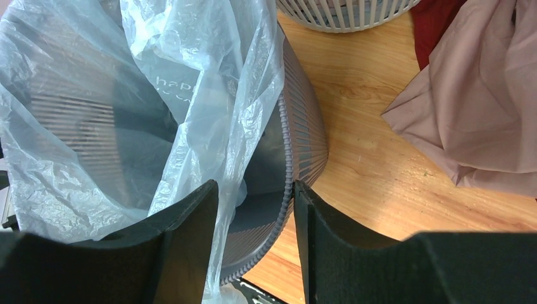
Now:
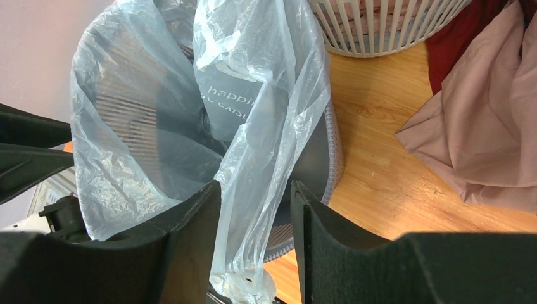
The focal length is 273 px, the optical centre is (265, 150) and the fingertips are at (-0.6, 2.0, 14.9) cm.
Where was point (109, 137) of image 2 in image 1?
[51, 142]
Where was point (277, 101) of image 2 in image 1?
[226, 91]
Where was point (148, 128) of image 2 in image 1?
[104, 127]
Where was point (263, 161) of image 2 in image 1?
[213, 166]
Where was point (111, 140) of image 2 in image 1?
[53, 147]
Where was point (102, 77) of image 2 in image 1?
[34, 73]
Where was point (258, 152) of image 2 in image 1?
[204, 156]
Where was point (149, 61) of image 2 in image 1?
[91, 51]
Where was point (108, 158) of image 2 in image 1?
[49, 168]
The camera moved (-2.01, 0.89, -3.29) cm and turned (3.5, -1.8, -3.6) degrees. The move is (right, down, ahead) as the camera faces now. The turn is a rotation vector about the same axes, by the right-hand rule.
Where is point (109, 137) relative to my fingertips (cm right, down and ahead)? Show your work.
In image 1: (51, 142)
Lens distortion: small
With the camera's turn undone = (51, 142) rotated by (-3.5, 1.8, 3.6) degrees = (65, 146)
Disparity in x = 65 - 109 = -44 px
Pixels from centre = 65 - 265 = -200 px
Depth = (focal length * move right - pixels from centre * move ahead) / disparity = (273 * (-2.01) - (-200) * (-3.29)) / (-44) = (-548.73 - 658) / (-44) = -1206.73 / (-44) = 27.4 cm
Right of the camera: about -15.8 cm
Down from the camera: about -1.4 cm
From the fingertips = (right, down, depth) - fingertips = (-15.8, -1.4, 27.4) - (-0.6, 2.0, 14.9) = (-15.2, -3.4, 12.5) cm
If I closed now, would that point be between the fingertips? no
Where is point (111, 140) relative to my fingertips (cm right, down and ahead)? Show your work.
In image 1: (53, 147)
Lens distortion: small
With the camera's turn undone = (53, 147) rotated by (-3.5, 1.8, 3.6) degrees = (67, 151)
Disparity in x = 67 - 111 = -44 px
Pixels from centre = 67 - 265 = -198 px
Depth = (focal length * move right - pixels from centre * move ahead) / disparity = (273 * (-2.01) - (-198) * (-3.29)) / (-44) = (-548.73 - 651.42) / (-44) = -1200.15 / (-44) = 27.3 cm
Right of the camera: about -15.6 cm
Down from the camera: about -1.0 cm
From the fingertips = (right, down, depth) - fingertips = (-15.6, -1.0, 27.3) - (-0.6, 2.0, 14.9) = (-15.0, -3.0, 12.4) cm
If I closed now, would that point be between the fingertips? no
